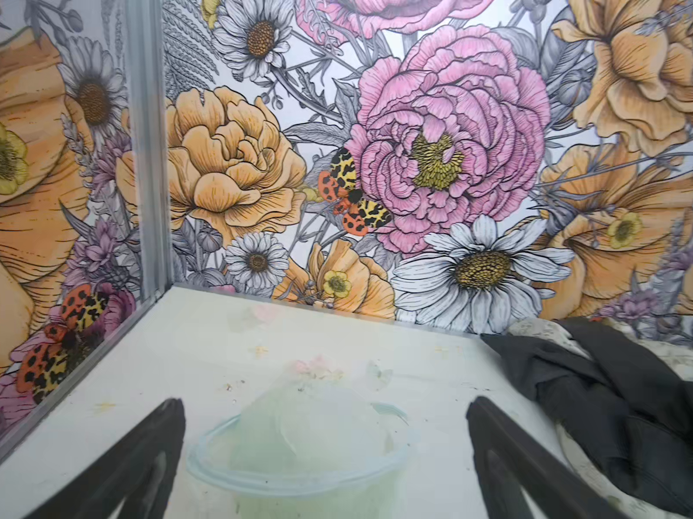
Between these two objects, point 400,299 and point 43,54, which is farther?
point 400,299

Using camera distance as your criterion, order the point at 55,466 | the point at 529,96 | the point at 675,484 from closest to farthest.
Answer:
the point at 55,466, the point at 675,484, the point at 529,96

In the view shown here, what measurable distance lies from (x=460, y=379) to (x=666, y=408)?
0.764ft

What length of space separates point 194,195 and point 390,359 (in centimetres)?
45.0

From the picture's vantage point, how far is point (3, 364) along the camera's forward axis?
0.30 meters

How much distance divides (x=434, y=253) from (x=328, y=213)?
8.68 inches

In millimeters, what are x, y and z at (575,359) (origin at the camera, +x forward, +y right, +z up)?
(479, 352, -144)

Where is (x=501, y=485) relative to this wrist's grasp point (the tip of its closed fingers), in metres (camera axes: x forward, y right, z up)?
(-0.009, 0.050, -0.011)

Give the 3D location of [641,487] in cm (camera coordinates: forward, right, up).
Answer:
(34.4, 31.5, -22.9)

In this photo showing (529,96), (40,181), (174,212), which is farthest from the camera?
(174,212)

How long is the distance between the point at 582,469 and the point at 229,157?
66.2cm

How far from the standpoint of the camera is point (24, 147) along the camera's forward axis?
285mm

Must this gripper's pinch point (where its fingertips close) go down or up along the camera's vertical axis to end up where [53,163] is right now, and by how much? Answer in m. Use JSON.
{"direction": "up", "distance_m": 0.154}

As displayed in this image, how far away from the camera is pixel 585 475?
0.39 m

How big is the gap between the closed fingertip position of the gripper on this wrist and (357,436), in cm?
32.2

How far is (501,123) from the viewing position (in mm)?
496

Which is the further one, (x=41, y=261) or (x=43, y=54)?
(x=41, y=261)

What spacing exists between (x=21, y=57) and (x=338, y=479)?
0.53 meters

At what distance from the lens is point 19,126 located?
0.28m

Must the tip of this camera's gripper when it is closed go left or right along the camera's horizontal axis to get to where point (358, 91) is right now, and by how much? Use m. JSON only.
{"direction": "right", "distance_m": 0.026}

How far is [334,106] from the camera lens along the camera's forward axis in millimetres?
478

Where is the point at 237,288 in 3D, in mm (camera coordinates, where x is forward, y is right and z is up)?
(609, -233, -57)

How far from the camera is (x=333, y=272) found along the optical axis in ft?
1.96

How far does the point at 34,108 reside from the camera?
0.29 m

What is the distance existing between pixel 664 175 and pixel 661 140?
0.197ft

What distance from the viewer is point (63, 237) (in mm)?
352

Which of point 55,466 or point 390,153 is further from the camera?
point 390,153
